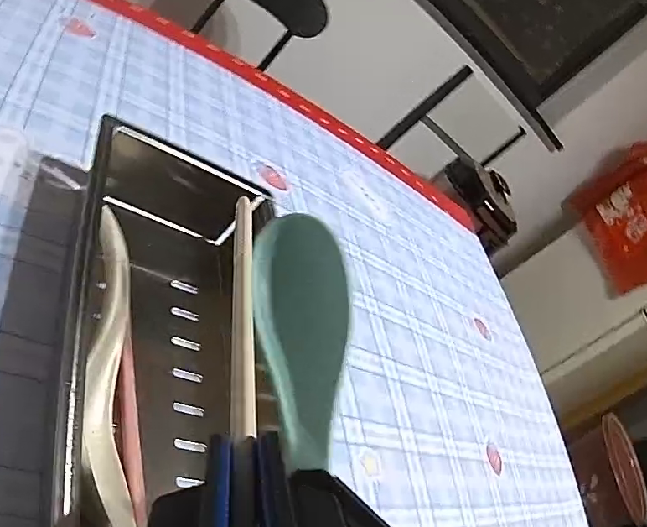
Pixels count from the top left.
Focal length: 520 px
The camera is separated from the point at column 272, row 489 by 9 cm.
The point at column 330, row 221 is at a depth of 39 cm.
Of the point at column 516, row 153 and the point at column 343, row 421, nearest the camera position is the point at column 343, row 421.
